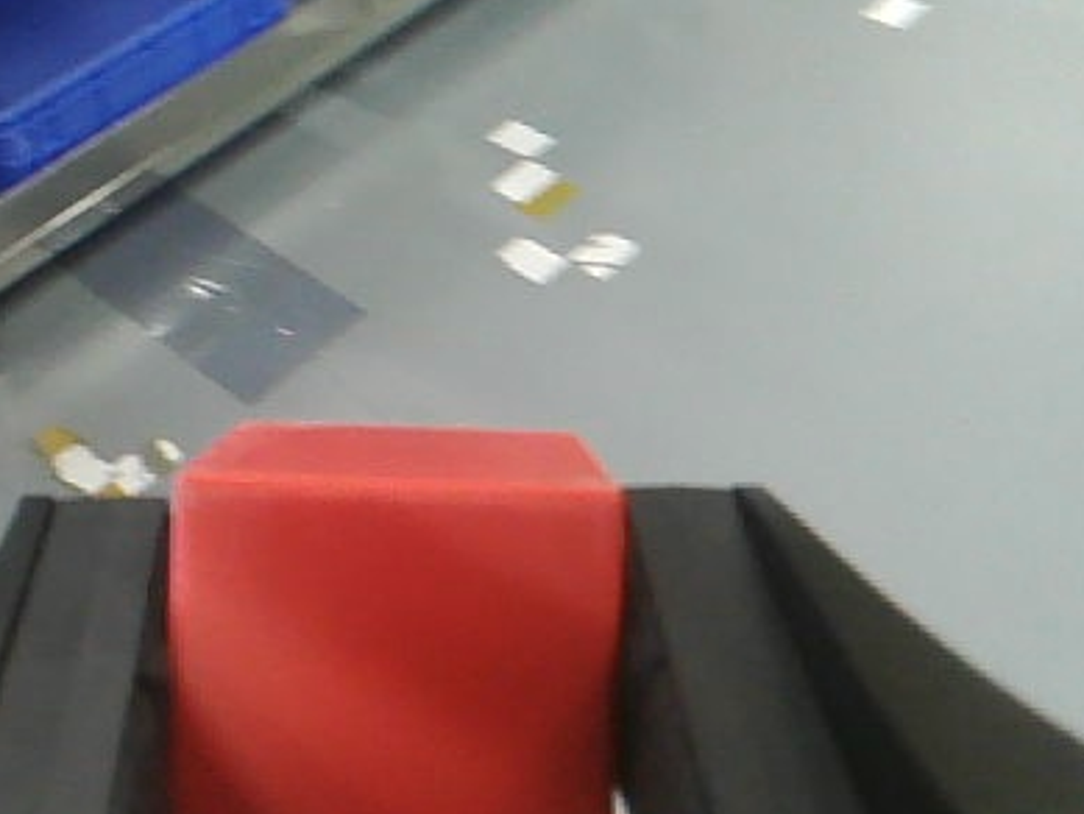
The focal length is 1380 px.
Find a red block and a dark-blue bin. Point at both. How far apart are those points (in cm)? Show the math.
Red block: pixel (394, 600), depth ≈ 10.3 cm
Dark-blue bin: pixel (76, 1), depth ≈ 169.7 cm
Offset across the image ≈ 48.0 cm
Depth offset = 169.7 - 10.3 = 159.4 cm
Distance = sqrt(offset across the image^2 + depth offset^2) = sqrt(48.0^2 + 159.4^2) = 166.5 cm
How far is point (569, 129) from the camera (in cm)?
164.9
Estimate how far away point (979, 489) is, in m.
1.210
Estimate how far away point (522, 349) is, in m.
1.413
